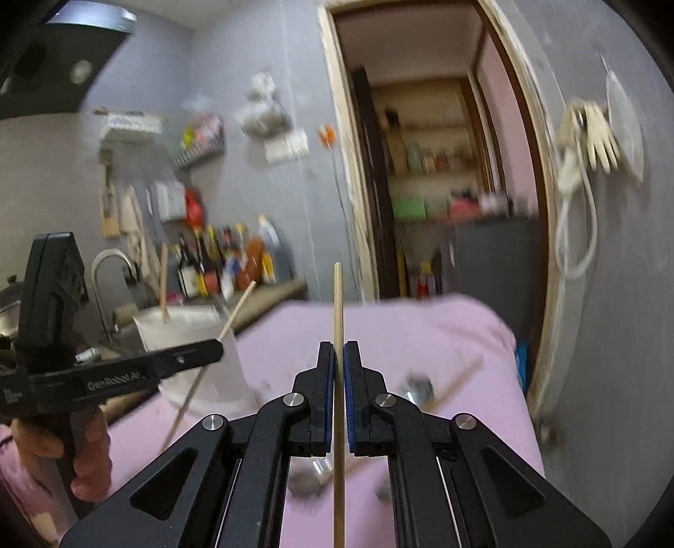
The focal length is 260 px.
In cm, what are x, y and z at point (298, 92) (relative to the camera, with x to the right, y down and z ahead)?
(-13.6, -71.5, 78.1)

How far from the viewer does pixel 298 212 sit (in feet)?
2.99

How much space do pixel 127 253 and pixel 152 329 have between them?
75.7 cm

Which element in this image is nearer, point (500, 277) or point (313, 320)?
point (313, 320)

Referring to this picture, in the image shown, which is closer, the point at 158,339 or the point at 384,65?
the point at 158,339

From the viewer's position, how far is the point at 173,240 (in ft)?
3.13

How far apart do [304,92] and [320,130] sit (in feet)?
0.60

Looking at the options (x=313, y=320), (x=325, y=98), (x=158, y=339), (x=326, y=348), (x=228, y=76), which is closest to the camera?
(x=326, y=348)

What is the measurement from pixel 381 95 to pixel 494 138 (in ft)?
3.38

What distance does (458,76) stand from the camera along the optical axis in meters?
1.44

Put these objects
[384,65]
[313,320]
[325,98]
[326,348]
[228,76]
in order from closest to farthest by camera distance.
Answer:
[326,348] → [313,320] → [325,98] → [228,76] → [384,65]

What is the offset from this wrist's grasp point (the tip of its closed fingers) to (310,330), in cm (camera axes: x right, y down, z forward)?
(-4.8, 5.8, 37.0)

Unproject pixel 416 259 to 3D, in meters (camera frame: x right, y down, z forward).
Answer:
(0.690, -0.190, 2.105)

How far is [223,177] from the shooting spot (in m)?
0.98

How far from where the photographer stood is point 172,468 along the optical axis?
0.150ft

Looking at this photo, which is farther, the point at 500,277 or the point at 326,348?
the point at 500,277

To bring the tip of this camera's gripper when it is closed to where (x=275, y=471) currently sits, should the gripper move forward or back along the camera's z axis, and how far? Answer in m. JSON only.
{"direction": "back", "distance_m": 0.080}

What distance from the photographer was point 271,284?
90.6cm

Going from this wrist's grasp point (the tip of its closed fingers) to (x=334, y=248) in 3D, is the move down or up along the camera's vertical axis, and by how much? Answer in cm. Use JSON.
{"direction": "up", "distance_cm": 15.2}

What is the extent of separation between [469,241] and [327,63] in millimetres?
972

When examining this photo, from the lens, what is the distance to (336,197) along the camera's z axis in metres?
0.86

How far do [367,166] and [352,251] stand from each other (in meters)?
0.33

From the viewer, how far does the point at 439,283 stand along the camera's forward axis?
1.75 meters

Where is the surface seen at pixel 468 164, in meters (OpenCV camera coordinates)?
(1.086, -0.951, 1.741)

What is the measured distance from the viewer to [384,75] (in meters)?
1.64

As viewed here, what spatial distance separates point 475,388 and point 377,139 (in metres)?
1.70

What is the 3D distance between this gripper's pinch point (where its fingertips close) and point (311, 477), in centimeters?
15.0
